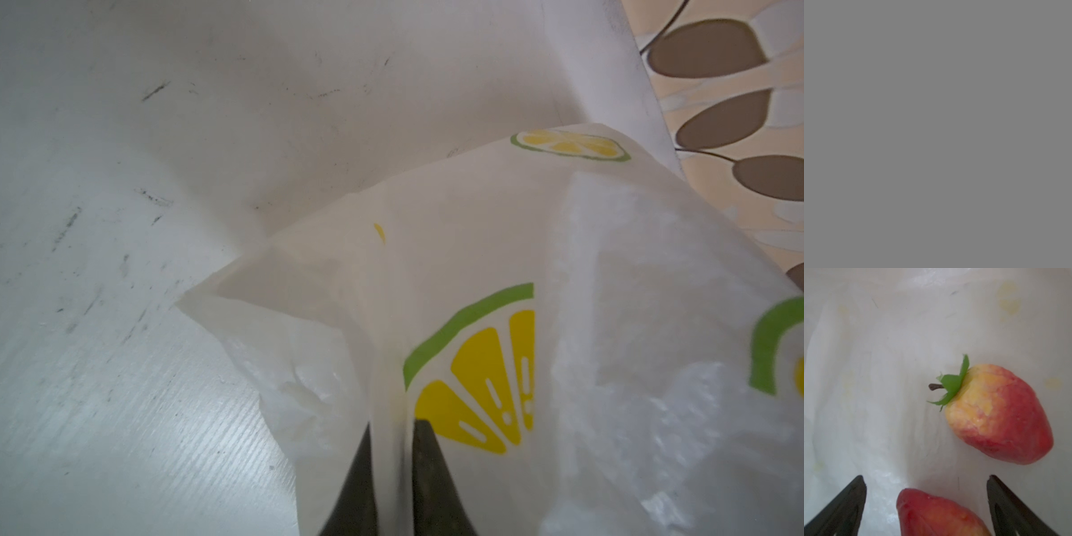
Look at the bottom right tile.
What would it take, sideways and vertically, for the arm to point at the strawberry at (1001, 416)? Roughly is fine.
Right by 0.04 m / up by 0.04 m.
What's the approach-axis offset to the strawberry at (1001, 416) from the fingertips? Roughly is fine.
0.01 m.
